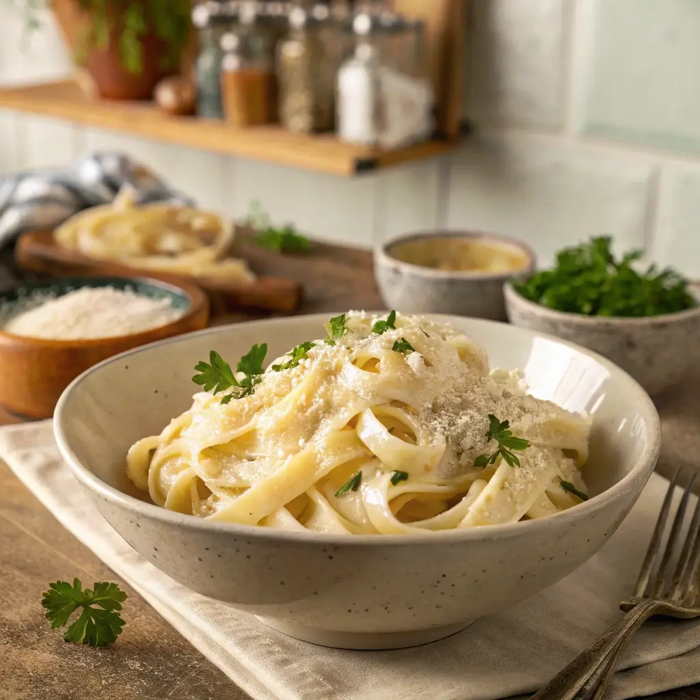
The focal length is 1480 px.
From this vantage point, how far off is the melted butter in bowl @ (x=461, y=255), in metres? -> 0.927 m
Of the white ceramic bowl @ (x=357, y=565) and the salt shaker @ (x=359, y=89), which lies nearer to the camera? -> the white ceramic bowl
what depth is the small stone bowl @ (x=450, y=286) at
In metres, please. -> 0.840 m
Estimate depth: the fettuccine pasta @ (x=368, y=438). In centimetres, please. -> 60.0 cm
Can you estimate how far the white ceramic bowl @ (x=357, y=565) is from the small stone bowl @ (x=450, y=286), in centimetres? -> 32.0 cm
